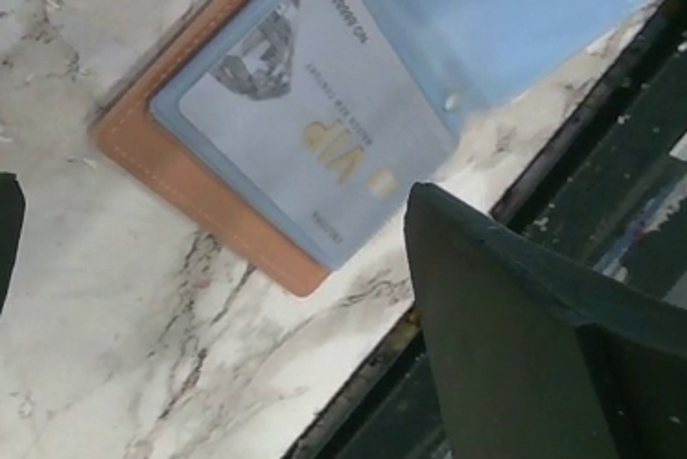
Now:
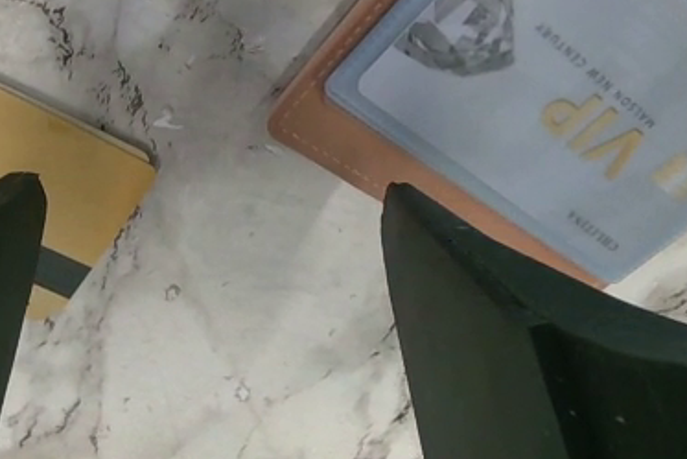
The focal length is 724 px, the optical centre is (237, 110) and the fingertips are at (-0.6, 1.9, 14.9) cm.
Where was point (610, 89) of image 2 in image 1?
[347, 116]
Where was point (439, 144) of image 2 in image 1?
[232, 157]
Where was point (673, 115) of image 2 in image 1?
[382, 136]
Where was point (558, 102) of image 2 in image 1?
[315, 124]
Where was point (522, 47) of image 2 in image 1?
[296, 80]
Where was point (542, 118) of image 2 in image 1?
[303, 137]
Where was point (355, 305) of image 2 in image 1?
[140, 308]
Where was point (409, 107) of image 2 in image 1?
[214, 125]
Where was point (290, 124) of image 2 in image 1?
[114, 138]
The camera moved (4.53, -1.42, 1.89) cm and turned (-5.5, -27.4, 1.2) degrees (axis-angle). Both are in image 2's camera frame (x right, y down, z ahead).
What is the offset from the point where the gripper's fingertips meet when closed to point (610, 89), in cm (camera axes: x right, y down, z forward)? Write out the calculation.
Match in image 1: (347, 116)
Lens distortion: small
With the camera's turn undone = (347, 116) rotated by (5.5, 27.4, -1.2) degrees = (765, 31)
Parallax in x = 765 − 610 = 155 px
Pixels from centre = 765 − 237 = 528 px
Depth = (focal length × move right − pixels from centre × move ahead) / parallax = (724 × 4.53 − 528 × 1.89) / 155 = (3279.72 − 997.92) / 155 = 2281.8 / 155 = 14.7 cm
Right of the camera = (x − centre x) × depth / focal length = (610 − 237) × 14.7 / 724 = 7.6 cm
Down from the camera = (y − centre y) × depth / focal length = (89 − 110) × 14.7 / 724 = -0.4 cm
From the fingertips = (right, down, depth) − fingertips = (7.6, -0.4, 14.7) − (-0.6, 1.9, 14.9) = (8.2, -2.3, -0.2) cm
Is that point where the fingertips would close? no
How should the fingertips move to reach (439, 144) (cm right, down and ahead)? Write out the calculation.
Match in image 1: (232, 157)
Lens distortion: small
With the camera's turn undone = (232, 157) rotated by (5.5, 27.4, -1.2) degrees = (606, 84)
Parallax in x = 606 − 439 = 167 px
Pixels from centre = 606 − 237 = 369 px
Depth = (focal length × move right − pixels from centre × move ahead) / parallax = (724 × 4.53 − 369 × 1.89) / 167 = (3279.72 − 697.41) / 167 = 2582.31 / 167 = 15.5 cm
Right of the camera = (x − centre x) × depth / focal length = (439 − 237) × 15.5 / 724 = 4.3 cm
Down from the camera = (y − centre y) × depth / focal length = (144 − 110) × 15.5 / 724 = 0.7 cm
From the fingertips = (right, down, depth) − fingertips = (4.3, 0.7, 15.5) − (-0.6, 1.9, 14.9) = (4.9, -1.2, 0.6) cm
Is that point where the fingertips would close? maybe
